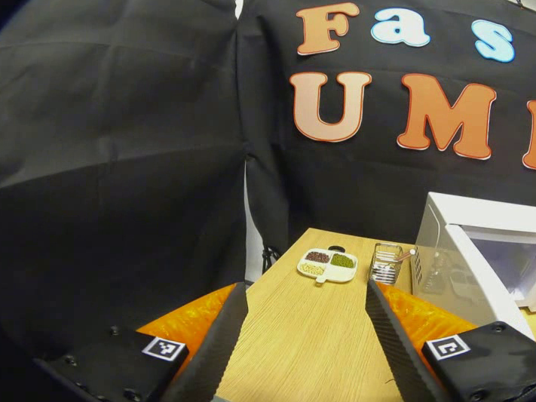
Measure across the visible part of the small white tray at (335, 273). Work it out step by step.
Physical size ≈ 15.9 cm
Edges: (297, 262), (355, 272)
Size in pixels = √((355 - 297)² + (272 - 262)²) = 59 px
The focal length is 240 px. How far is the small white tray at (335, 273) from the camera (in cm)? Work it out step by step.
Distance from the camera = focal length × physical size / size in pixels = 240 × 15.9 / 59 = 64.7 cm
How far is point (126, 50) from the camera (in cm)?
47.5
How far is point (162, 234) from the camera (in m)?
0.673
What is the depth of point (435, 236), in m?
0.452
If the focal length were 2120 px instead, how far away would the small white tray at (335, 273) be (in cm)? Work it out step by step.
Distance from the camera = focal length × physical size / size in pixels = 2120 × 15.9 / 59 = 571.3 cm
